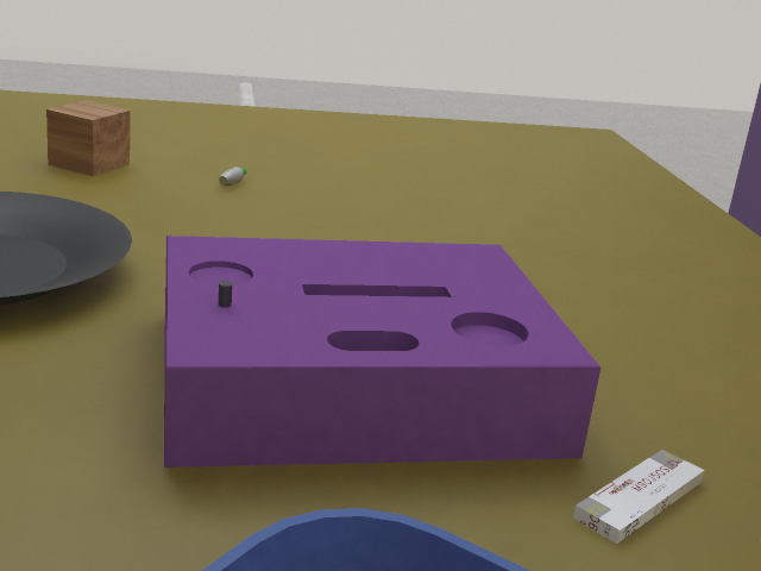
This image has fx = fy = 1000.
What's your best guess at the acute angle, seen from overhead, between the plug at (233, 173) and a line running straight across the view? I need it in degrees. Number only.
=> 68
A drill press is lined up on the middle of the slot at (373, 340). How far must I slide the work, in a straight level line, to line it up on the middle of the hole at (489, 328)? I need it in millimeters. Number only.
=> 58
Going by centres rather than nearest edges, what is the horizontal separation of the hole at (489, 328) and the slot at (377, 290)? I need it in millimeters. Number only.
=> 60
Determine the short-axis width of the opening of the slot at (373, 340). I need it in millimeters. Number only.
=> 19
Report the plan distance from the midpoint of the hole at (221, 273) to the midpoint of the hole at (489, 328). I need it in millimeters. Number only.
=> 131
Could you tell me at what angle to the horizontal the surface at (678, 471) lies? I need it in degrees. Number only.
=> 0
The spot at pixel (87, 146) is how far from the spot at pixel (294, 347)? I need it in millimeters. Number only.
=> 387
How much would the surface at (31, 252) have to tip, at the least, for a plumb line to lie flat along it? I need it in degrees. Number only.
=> 90
